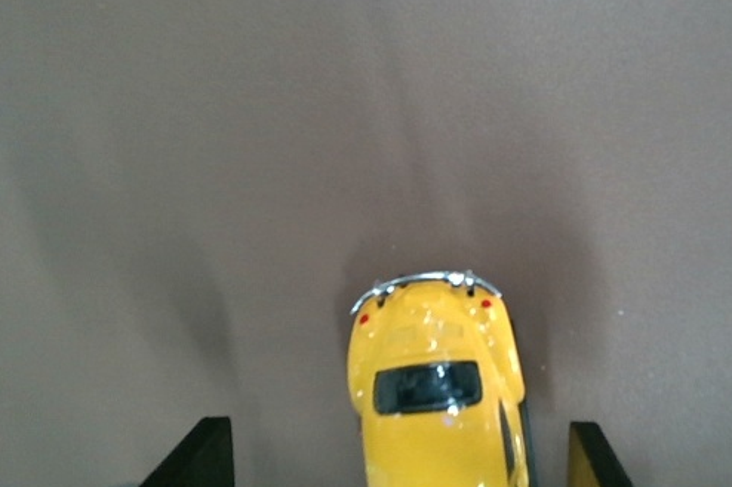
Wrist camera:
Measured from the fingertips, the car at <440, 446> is 3.0cm away.
